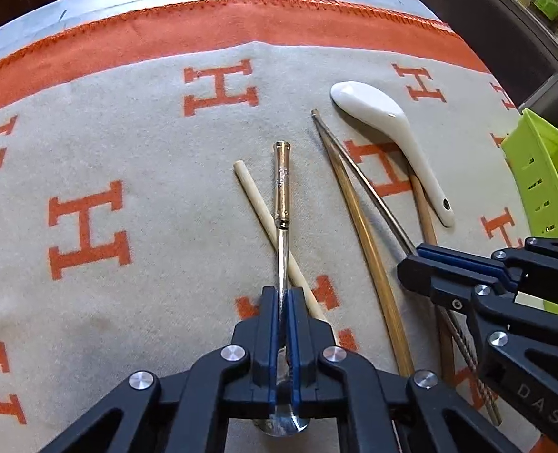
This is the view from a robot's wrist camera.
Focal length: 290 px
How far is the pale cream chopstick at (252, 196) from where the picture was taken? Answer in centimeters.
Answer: About 14.2 centimeters from the camera.
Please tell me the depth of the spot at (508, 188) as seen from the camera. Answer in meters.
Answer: 0.193 meters or so.
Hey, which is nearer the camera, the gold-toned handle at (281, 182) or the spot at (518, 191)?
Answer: Going with the gold-toned handle at (281, 182).
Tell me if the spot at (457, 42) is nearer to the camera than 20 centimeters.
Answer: No.
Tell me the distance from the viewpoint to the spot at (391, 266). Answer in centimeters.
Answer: I'd estimate 14.5 centimeters.
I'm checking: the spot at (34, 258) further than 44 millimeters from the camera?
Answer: Yes.
